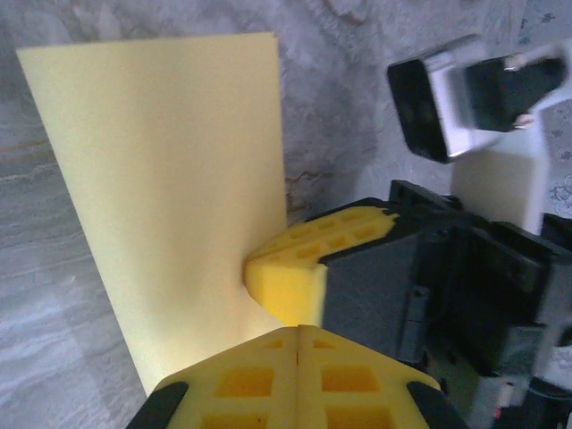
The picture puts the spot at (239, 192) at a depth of 13.5 cm.
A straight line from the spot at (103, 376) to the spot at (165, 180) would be 6.7 cm long.
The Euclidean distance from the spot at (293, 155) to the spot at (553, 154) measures 50.6 cm.
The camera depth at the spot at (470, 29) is 28.2 cm.
